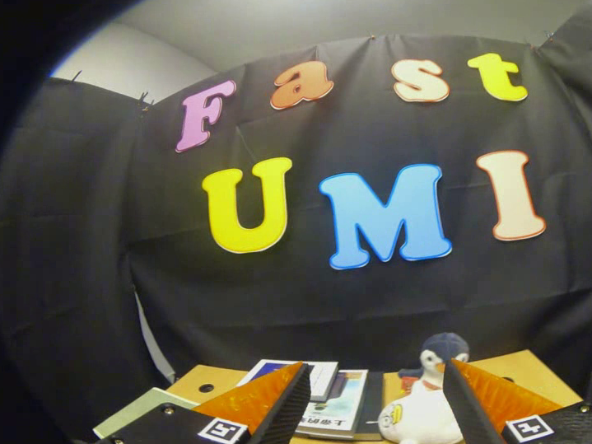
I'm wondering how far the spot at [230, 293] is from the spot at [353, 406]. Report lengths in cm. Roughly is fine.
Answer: I get 60 cm.
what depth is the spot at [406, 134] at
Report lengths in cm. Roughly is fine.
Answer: I'd estimate 74 cm.
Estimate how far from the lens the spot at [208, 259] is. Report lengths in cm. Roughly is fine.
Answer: The depth is 95 cm.
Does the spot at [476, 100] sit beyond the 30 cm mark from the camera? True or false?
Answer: true
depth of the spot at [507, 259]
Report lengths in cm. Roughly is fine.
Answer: Maybe 57 cm.
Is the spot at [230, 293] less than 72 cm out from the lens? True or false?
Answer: false
